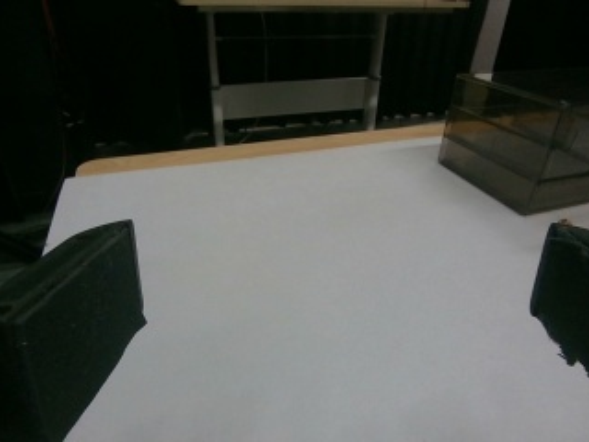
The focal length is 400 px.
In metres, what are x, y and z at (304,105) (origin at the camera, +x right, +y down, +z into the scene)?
(0.048, -0.535, 1.857)

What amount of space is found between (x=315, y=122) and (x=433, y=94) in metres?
0.742

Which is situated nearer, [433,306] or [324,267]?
[433,306]

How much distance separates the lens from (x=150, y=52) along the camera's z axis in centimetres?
155.7

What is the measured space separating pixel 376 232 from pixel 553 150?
0.167 metres

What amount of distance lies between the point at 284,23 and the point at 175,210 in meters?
1.838

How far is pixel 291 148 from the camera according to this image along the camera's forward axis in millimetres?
552

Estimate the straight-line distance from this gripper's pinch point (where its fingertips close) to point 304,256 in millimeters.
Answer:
203

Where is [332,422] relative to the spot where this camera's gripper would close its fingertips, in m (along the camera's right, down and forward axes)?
(0.008, 0.093, 0.085)

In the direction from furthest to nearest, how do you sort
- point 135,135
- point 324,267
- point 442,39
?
point 442,39 → point 135,135 → point 324,267

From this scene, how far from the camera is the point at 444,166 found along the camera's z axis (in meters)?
0.465

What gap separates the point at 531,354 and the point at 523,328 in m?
0.021

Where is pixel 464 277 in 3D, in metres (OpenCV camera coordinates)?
(0.128, 0.042, 0.298)

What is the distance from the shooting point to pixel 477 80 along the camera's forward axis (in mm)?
402

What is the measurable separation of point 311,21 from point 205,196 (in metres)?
1.850

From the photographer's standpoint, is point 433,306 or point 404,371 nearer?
point 404,371

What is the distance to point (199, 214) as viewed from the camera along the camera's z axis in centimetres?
36.8

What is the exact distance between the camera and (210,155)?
0.523 meters

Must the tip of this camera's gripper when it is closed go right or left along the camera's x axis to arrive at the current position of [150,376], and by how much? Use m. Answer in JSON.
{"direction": "left", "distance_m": 0.090}

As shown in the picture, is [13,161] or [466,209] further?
[13,161]

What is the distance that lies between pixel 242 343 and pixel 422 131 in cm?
48.7

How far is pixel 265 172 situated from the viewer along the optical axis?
1.478ft

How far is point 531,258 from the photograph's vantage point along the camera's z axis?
1.046 ft

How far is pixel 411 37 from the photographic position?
216.4cm

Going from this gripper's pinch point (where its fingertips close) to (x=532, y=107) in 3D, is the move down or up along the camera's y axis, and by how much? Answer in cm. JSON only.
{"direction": "up", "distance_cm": 10.7}

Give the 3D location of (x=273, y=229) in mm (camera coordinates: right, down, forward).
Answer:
(-18, 7, 350)

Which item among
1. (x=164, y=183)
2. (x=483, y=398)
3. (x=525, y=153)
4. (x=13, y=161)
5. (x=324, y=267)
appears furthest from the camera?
(x=13, y=161)
